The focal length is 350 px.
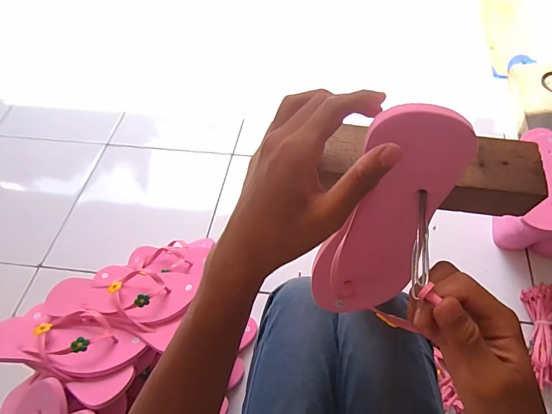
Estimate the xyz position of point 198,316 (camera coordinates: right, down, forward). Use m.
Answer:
(-0.054, 0.078, 0.257)

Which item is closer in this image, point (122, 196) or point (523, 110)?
point (523, 110)

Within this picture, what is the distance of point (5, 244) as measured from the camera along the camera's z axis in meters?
1.317

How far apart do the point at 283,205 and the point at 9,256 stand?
1.468m

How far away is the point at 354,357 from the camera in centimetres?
43.2

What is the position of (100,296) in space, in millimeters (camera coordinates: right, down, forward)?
(-303, 158, 648)

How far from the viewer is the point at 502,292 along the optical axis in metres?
0.746

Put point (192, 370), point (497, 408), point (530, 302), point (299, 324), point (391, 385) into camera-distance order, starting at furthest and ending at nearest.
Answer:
point (530, 302)
point (299, 324)
point (391, 385)
point (192, 370)
point (497, 408)

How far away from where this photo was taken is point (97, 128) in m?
1.575

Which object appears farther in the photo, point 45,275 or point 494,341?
point 45,275

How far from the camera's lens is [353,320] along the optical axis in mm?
448

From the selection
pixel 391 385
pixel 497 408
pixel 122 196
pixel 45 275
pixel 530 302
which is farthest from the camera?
pixel 122 196

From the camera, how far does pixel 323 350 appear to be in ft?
1.532

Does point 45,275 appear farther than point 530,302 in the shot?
Yes

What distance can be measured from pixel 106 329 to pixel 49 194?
1.105 meters

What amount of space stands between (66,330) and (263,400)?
37.0 cm

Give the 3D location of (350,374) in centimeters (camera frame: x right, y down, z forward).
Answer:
(9.6, 21.3, 43.5)

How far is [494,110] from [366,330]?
912 mm

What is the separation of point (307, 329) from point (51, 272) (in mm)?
755

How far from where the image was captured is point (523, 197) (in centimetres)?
26.2

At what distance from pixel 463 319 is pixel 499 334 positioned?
0.033m

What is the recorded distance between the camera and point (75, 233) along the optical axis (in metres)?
0.980

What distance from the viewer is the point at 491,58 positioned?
4.207 feet
